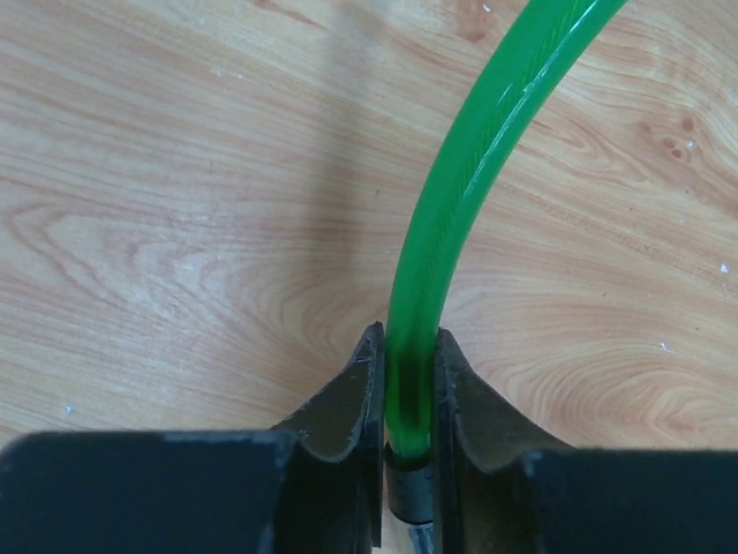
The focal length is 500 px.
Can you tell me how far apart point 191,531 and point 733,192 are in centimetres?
22.0

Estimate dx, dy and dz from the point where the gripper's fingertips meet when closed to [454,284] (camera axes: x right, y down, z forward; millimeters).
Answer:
(16, -16, 18)

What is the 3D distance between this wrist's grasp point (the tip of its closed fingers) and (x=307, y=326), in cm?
3.4

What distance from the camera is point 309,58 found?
152 mm

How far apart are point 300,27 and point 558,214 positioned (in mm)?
103

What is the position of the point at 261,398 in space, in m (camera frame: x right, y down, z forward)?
(-0.034, 0.038, 0.160)

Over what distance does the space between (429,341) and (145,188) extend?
93 mm

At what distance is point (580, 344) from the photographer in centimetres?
17.7

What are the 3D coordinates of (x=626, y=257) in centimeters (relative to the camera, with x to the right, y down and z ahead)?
(9.6, -0.7, 17.7)

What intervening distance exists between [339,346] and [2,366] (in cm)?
9.4

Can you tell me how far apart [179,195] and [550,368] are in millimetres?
136

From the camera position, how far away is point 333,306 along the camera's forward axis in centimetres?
16.1

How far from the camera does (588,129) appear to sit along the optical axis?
0.169m

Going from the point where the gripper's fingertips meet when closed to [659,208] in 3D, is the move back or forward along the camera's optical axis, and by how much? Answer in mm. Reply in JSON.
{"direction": "forward", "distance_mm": 28}

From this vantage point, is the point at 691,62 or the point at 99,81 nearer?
the point at 99,81

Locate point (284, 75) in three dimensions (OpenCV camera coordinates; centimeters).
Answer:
(-2.5, -6.0, 15.2)

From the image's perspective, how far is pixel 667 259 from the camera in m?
0.180

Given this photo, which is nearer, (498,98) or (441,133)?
(498,98)

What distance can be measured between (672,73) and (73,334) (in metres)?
0.217

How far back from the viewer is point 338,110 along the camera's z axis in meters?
0.155

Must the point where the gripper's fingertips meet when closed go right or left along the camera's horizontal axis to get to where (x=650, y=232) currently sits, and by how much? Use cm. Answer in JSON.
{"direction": "right", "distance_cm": 9.3}

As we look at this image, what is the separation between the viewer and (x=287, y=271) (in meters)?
0.158

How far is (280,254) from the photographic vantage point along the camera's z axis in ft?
0.514

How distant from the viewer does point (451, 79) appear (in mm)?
160

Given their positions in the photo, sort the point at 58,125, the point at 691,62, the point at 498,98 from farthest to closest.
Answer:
the point at 691,62 > the point at 58,125 > the point at 498,98

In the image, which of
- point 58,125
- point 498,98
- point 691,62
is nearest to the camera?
point 498,98

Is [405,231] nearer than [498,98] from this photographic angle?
No
